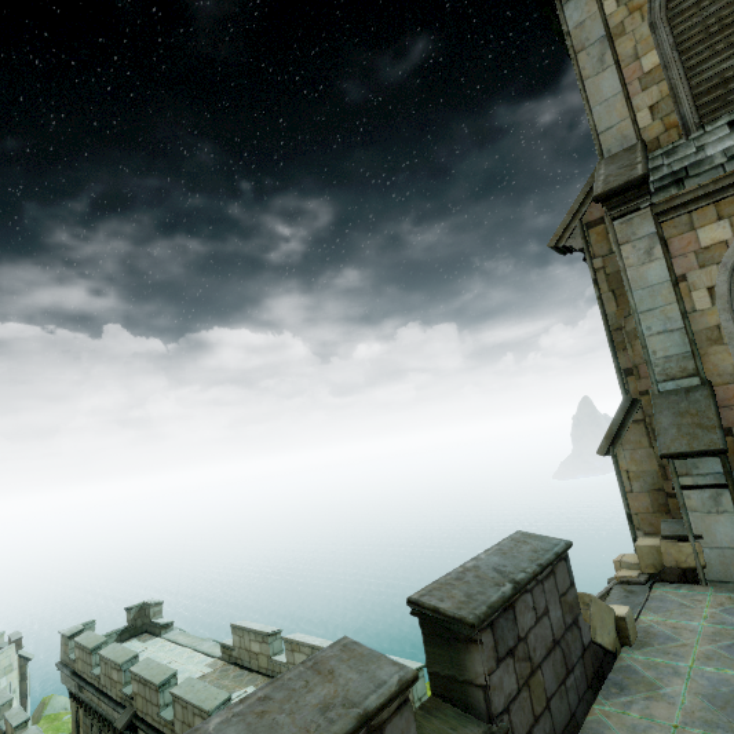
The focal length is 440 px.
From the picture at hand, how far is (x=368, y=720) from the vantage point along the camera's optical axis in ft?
8.24

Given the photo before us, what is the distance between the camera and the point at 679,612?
6.45m

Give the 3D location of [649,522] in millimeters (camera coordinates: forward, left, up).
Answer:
(8858, -5712, -3158)

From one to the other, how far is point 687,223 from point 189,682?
53.8 feet

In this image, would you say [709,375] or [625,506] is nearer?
[709,375]

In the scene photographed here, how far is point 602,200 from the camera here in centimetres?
825

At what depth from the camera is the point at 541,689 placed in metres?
4.04

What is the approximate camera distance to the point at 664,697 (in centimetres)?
465

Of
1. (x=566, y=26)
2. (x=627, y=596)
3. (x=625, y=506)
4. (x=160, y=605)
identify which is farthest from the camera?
(x=160, y=605)

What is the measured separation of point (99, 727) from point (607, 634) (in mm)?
19942

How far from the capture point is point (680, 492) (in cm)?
741

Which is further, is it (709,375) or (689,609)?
(709,375)

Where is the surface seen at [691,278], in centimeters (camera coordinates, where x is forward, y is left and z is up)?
(785, -580, 156)

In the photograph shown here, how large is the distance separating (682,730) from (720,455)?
4.47 metres

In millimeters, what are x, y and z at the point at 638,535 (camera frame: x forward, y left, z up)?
(8981, -5566, -3457)

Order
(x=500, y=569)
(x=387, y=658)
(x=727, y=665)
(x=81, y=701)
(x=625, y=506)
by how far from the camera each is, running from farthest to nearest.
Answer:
(x=81, y=701), (x=625, y=506), (x=727, y=665), (x=500, y=569), (x=387, y=658)

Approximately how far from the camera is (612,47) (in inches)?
375

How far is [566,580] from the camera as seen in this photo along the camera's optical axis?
196 inches

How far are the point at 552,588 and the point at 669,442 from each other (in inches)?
169

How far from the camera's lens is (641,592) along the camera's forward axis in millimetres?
7245

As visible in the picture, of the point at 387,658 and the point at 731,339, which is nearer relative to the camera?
the point at 387,658

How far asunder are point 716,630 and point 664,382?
3988mm

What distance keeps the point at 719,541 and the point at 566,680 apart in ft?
15.0
